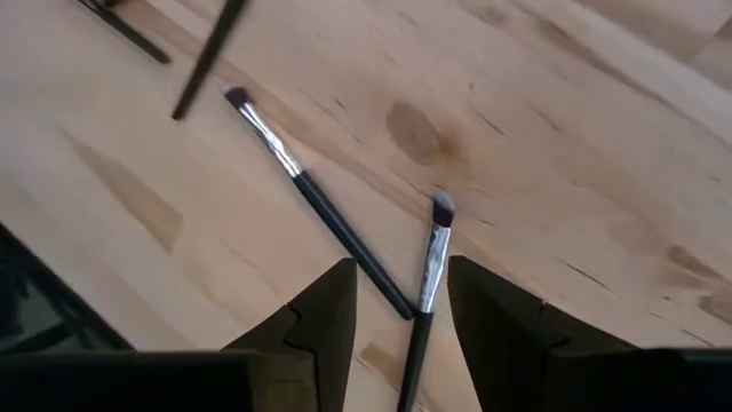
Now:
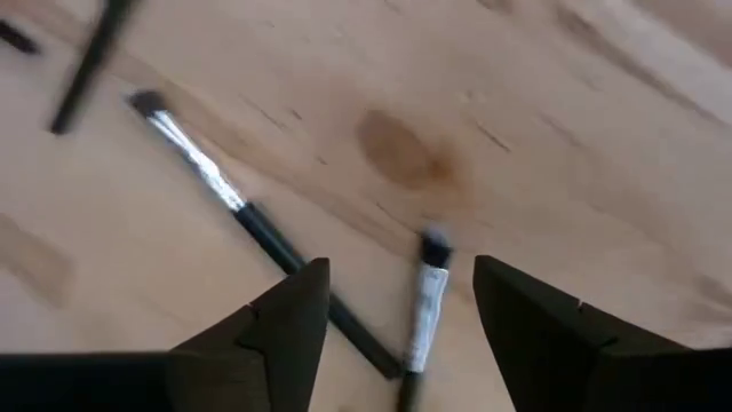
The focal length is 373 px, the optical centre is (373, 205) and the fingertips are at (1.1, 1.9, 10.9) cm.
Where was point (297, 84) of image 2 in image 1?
[343, 81]
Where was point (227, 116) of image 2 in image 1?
[292, 106]
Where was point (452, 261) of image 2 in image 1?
[456, 221]
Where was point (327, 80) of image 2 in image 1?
[365, 78]
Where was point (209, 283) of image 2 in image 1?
[275, 235]
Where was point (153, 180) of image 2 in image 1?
[239, 155]
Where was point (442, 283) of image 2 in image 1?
[445, 240]
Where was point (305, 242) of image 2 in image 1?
[344, 203]
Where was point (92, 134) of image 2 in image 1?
[200, 122]
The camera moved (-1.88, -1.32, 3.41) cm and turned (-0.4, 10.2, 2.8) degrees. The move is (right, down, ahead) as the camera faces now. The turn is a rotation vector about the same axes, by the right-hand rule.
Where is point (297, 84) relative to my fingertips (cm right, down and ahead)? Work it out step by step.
Same point in image 1: (343, 81)
Lens distortion: small
Corrected for the turn = (343, 81) rotated by (0.4, -10.2, -2.8) degrees = (268, 77)
Parallax in x = 268 − 297 = -29 px
Pixels from centre = 268 − 373 = -105 px
Depth = (focal length × move right − pixels from centre × move ahead) ÷ parallax = (373 × (-1.88) − (-105) × 3.41) ÷ (-29) = (-701.24 − (-358.05)) ÷ (-29) = -343.19 ÷ (-29) = 11.8 cm
Right of the camera = (x − centre x) × depth ÷ focal length = (297 − 373) × 11.8 ÷ 373 = -2.4 cm
Down from the camera = (y − centre y) × depth ÷ focal length = (84 − 205) × 11.8 ÷ 373 = -3.8 cm
Offset = (right, down, depth) − fingertips = (-2.4, -3.8, 11.8) − (1.1, 1.9, 10.9) = (-3.5, -5.7, 0.9) cm
Would the fingertips close on that exact spot? no
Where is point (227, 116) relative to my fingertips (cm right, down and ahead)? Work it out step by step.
Same point in image 1: (292, 106)
Lens distortion: small, but the point shifts too little to triangulate reliably
Depth ≈ 12.5 cm
Right of the camera = (x − centre x) × depth ÷ focal length = (227 − 373) × 12.5 ÷ 373 = -4.9 cm
Down from the camera = (y − centre y) × depth ÷ focal length = (116 − 205) × 12.5 ÷ 373 = -3.0 cm
Offset = (right, down, depth) − fingertips = (-4.9, -3.0, 12.5) − (1.1, 1.9, 10.9) = (-6.0, -4.9, 1.6) cm
Would the fingertips close on that exact spot? no
